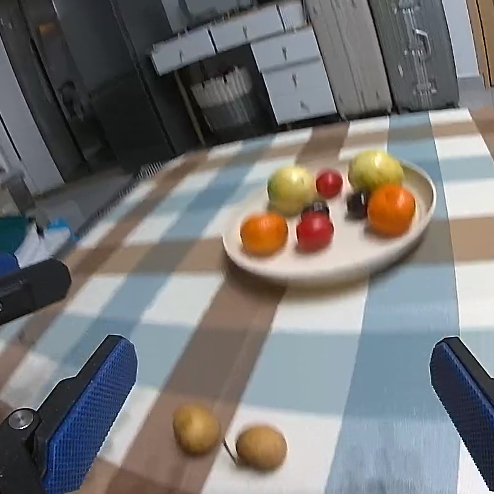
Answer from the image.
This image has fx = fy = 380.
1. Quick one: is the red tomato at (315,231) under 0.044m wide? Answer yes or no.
Yes.
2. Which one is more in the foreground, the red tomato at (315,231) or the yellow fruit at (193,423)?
yellow fruit
